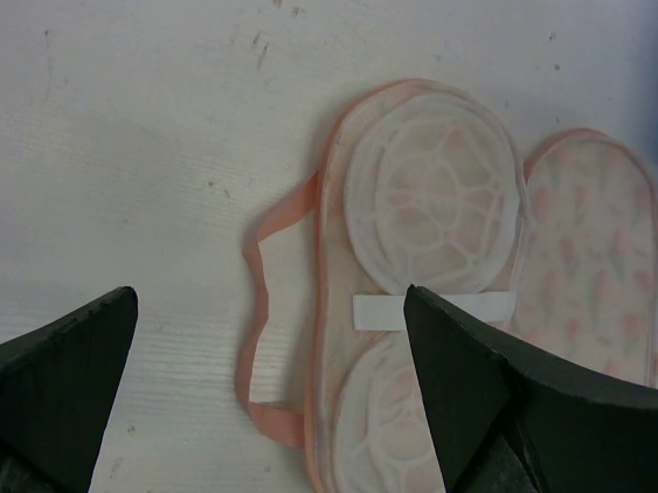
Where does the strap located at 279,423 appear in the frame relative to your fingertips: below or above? below
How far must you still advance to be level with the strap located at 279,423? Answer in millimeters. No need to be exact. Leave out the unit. 16
